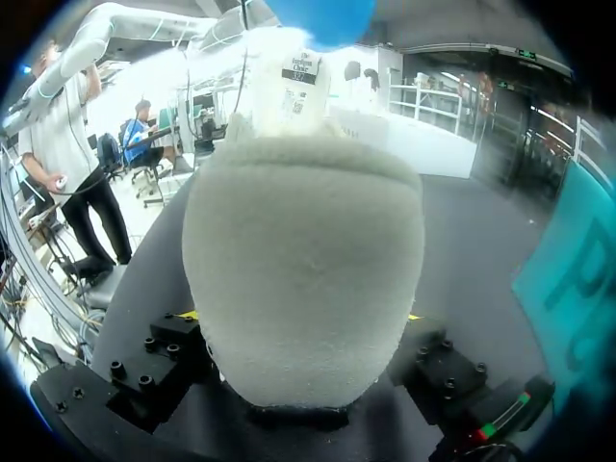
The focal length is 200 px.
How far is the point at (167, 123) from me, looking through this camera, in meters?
1.627 meters.
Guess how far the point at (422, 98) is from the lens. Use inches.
111.2 inches.
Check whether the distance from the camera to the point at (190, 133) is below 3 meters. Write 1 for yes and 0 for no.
1
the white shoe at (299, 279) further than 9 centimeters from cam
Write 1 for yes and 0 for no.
0
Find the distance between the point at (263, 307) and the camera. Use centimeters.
4.9 centimeters.
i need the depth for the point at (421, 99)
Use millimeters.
2827 millimeters.
